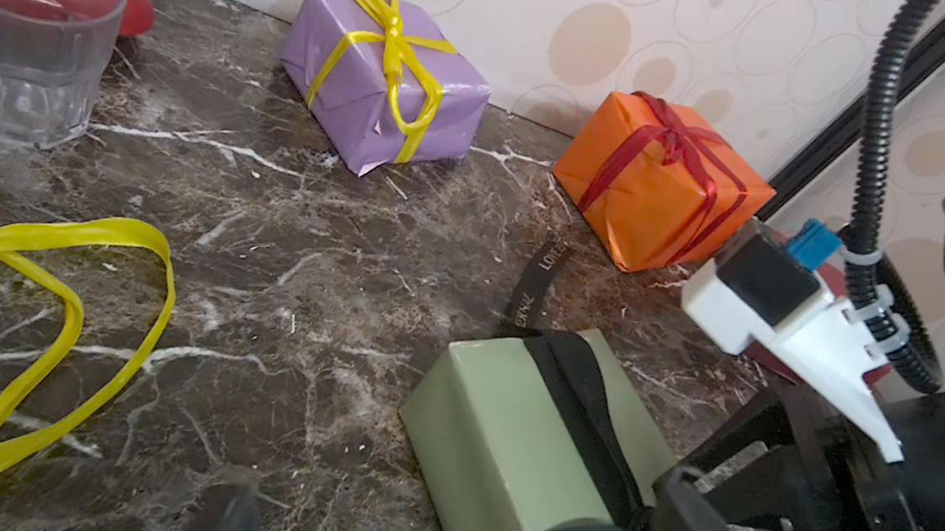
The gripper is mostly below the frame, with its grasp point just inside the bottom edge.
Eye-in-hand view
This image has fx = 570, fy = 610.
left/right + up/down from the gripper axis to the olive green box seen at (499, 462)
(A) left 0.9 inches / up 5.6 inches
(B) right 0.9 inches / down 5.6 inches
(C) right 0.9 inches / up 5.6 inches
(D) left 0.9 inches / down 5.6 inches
(B)
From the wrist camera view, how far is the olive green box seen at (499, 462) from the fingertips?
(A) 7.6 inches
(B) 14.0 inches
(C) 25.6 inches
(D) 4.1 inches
(A)
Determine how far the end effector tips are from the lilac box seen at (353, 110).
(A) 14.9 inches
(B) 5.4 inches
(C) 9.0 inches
(A)
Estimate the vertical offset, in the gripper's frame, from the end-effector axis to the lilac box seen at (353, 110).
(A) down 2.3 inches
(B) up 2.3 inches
(A)
